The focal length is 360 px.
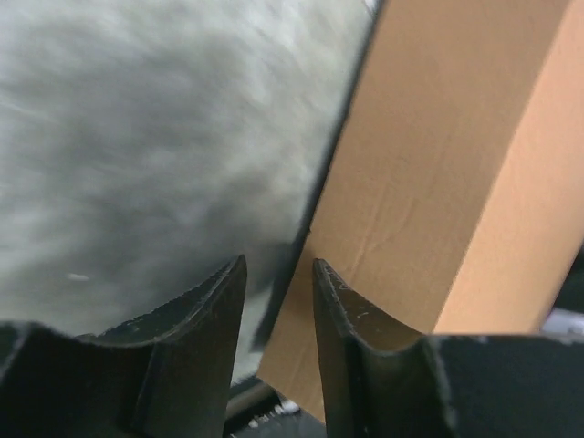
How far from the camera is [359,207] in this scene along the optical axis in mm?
146

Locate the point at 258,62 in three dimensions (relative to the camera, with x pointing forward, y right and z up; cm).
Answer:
(12.5, -1.1, 5.6)

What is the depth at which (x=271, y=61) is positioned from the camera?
12.7 cm

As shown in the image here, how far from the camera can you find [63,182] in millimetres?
102

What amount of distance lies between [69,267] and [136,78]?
62mm

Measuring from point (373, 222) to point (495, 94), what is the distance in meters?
0.06

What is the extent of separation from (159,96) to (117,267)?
0.06 meters

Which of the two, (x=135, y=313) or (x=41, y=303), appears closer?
(x=41, y=303)

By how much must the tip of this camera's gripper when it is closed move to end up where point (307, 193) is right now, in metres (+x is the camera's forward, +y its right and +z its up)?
(0.010, 0.013, 0.030)

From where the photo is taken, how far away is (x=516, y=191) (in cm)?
13.5

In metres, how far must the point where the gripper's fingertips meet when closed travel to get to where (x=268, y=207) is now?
0.02

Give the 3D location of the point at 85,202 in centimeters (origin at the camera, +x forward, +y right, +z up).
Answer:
(10.7, -6.2, 0.6)

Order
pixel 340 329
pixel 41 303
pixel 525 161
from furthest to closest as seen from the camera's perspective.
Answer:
pixel 525 161
pixel 41 303
pixel 340 329

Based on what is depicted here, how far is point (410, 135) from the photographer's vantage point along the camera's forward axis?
13.4cm

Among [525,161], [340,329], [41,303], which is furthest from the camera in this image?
[525,161]

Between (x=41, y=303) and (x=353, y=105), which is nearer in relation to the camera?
(x=41, y=303)

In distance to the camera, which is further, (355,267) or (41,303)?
(355,267)

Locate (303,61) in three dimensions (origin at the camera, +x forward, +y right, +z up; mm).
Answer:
(135, 5, 61)

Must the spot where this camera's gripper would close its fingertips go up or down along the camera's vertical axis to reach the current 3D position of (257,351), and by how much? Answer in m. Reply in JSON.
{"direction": "down", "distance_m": 0.046}

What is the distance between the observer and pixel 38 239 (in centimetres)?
10.3

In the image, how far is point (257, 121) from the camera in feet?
0.43

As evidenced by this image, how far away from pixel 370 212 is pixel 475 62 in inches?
2.52

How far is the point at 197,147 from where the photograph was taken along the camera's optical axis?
12.2cm

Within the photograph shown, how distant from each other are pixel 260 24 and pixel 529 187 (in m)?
0.12

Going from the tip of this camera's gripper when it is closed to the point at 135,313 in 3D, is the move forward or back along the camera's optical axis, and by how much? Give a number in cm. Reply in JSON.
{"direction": "back", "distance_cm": 1.9}

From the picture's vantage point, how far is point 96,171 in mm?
106

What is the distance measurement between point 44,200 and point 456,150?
13.3 centimetres
